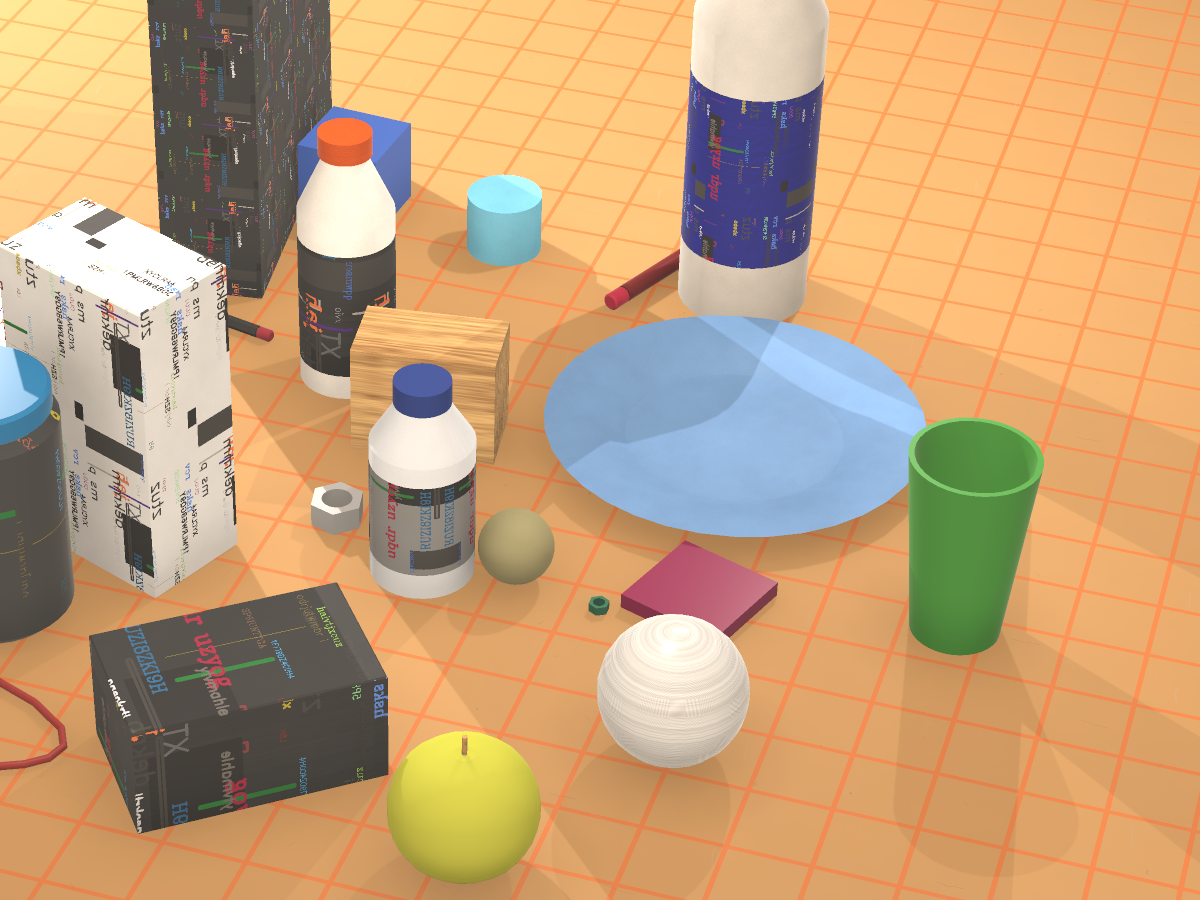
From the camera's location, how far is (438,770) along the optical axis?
55.77 inches

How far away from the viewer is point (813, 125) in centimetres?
177.9

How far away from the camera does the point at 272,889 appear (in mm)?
1441

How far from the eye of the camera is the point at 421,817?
141.2cm

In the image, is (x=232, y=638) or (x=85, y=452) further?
(x=85, y=452)

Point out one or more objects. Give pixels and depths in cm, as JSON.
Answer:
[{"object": "plate", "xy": [733, 426], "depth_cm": 174.7}, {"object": "block", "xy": [439, 345], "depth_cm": 169.4}]

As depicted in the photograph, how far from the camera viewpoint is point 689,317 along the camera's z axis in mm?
1817

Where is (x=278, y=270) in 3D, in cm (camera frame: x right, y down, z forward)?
(-19.1, -10.7, 186.9)

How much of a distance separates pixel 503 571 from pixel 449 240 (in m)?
0.350

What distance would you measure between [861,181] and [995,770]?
1.825ft

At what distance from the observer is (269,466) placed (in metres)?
1.708

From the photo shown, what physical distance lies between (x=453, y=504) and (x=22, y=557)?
0.216 m

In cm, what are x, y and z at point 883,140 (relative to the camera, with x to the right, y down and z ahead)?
(18.2, -19.9, 201.9)

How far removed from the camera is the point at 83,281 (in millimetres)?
1531

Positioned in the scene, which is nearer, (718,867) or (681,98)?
(718,867)

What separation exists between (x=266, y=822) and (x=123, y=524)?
20.2 cm

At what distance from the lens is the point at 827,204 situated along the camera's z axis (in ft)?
6.404

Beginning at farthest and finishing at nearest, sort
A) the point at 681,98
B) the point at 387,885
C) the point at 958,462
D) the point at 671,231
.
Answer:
the point at 681,98 > the point at 671,231 > the point at 958,462 > the point at 387,885
